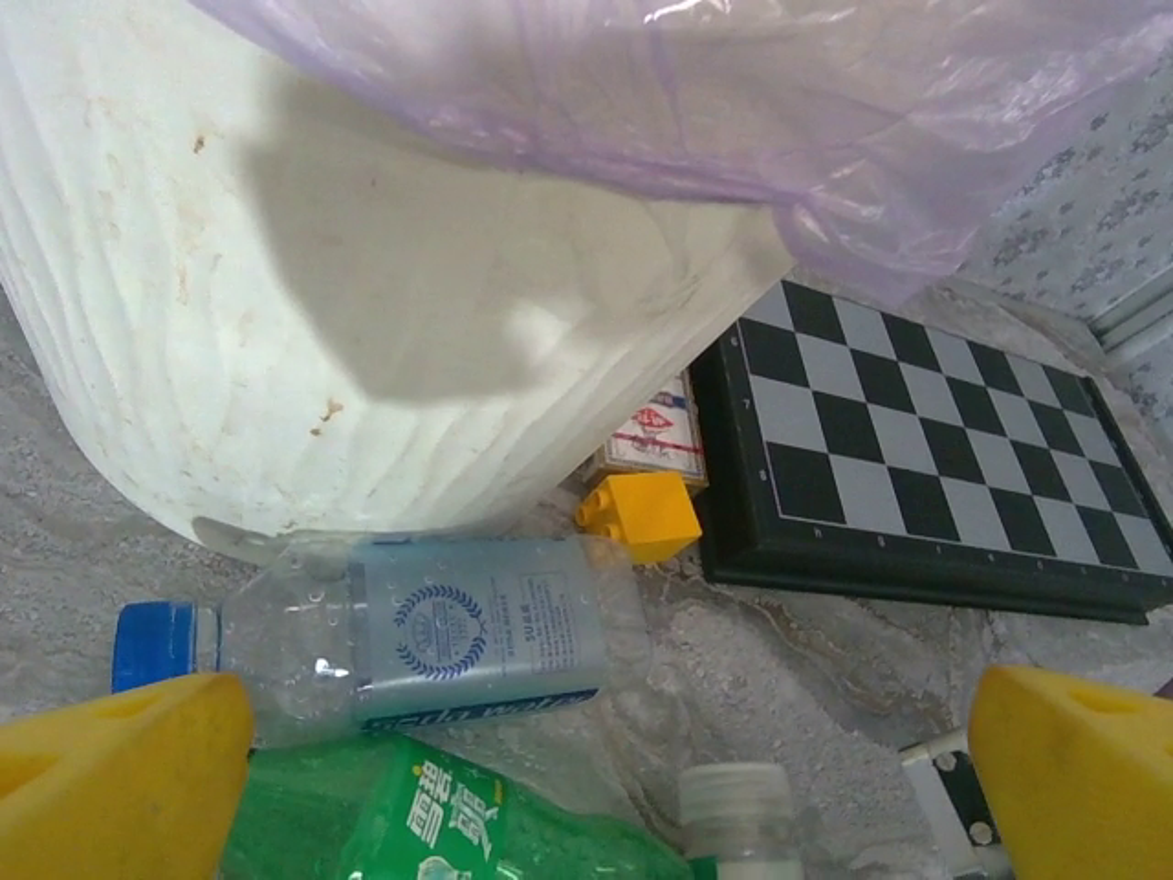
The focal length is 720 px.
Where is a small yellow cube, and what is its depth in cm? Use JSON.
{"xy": [638, 516], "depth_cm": 30.4}
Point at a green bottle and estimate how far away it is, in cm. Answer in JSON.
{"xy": [460, 825], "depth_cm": 18.9}
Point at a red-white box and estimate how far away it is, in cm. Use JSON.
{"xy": [657, 426], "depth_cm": 35.1}
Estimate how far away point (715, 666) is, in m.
0.320
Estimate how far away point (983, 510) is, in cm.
39.6
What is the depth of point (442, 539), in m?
0.237
